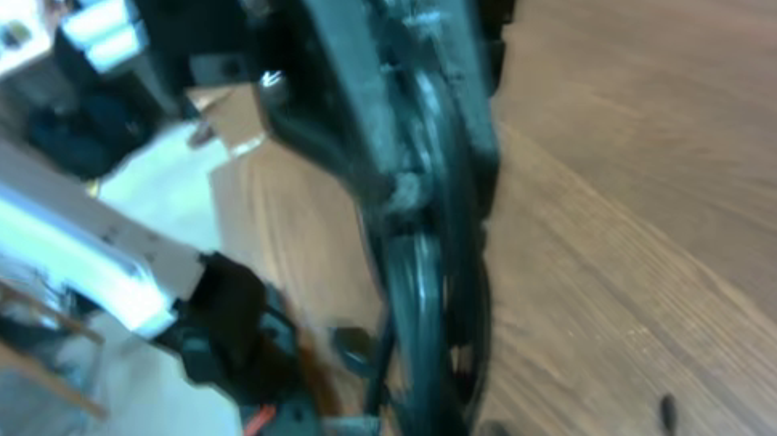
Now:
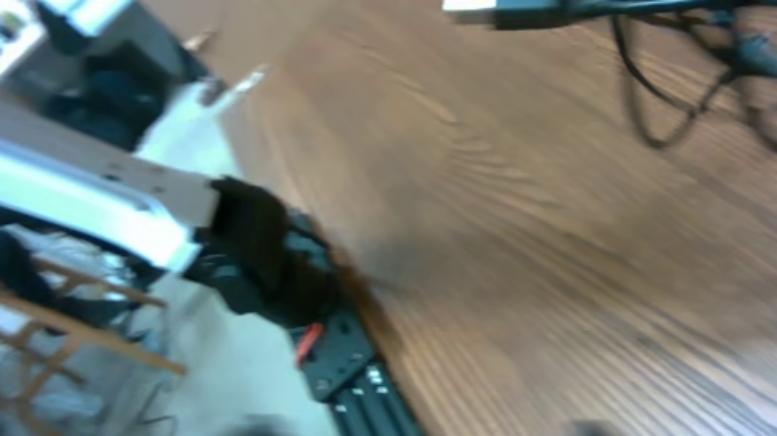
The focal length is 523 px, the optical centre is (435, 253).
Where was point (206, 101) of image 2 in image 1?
[193, 143]
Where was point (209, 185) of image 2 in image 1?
[198, 258]
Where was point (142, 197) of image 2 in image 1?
[132, 263]
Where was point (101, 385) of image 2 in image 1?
[7, 417]
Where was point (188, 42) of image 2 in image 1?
[198, 102]
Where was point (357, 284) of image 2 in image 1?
[318, 371]
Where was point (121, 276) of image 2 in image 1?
[61, 303]
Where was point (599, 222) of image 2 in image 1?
[558, 354]
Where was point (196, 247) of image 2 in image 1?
[172, 317]
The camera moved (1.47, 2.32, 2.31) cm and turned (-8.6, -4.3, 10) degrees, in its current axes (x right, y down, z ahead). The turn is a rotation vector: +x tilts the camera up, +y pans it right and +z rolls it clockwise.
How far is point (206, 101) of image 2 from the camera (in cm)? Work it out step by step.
In image 1: (193, 143)
Lens distortion: small
With the camera's turn undone = (193, 143) rotated by (8.6, 4.3, -10) degrees = (209, 105)
Disparity in y = 105 - 101 = 4 px, too small to triangulate
Depth ~ 314.7 cm
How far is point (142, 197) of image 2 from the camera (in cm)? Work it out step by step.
In image 1: (132, 263)
Lens distortion: small
With the camera's turn undone = (132, 263) rotated by (8.6, 4.3, -10) degrees = (181, 233)
Disparity in x = 181 - 142 = 39 px
Pixels from centre = 181 - 435 = -254 px
Depth = (focal length * move right - pixels from centre * move ahead) / disparity = (523 * 1.47 - (-254) * 2.31) / 39 = (768.81 - (-586.74)) / 39 = 1355.55 / 39 = 34.8 cm
